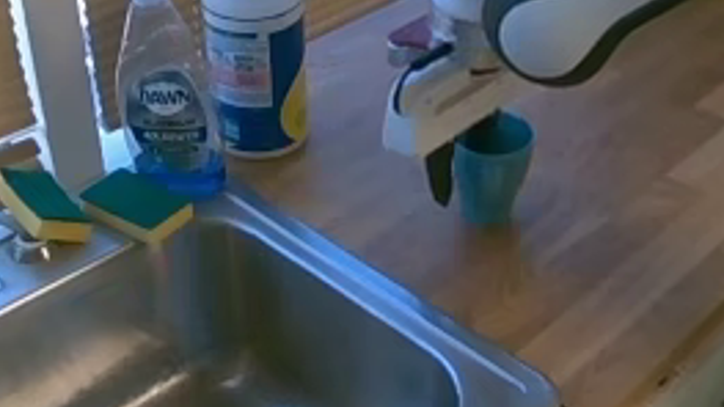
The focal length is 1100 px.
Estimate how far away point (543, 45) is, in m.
0.80
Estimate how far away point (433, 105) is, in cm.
94.4
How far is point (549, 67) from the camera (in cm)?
80.8
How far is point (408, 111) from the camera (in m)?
0.94
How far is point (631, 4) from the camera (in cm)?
77.0
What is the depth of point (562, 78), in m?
0.81
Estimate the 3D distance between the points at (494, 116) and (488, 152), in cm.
4.4
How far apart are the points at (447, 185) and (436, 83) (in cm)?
14.6
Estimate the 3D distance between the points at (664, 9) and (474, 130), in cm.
33.1
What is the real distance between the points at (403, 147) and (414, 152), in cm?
1.1
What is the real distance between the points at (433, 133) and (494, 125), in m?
0.11
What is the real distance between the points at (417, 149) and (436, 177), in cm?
8.9
